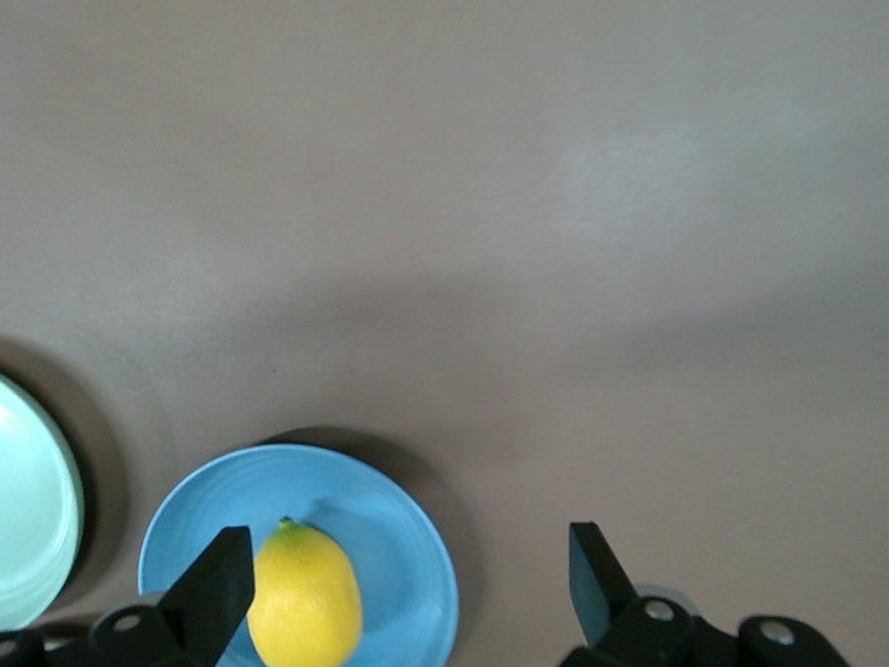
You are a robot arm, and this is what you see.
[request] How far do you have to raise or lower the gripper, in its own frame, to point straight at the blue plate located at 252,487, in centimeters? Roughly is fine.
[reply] Down by 6 centimeters
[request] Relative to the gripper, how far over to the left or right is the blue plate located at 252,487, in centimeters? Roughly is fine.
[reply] Left by 11 centimeters
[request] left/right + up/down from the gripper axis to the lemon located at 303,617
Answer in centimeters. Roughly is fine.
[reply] Left by 7 centimeters, down by 12 centimeters
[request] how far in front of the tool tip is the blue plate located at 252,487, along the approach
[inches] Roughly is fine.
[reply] 7 inches
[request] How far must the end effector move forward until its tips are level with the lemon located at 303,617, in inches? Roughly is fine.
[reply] 5 inches
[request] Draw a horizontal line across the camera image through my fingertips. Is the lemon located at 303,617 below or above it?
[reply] Below
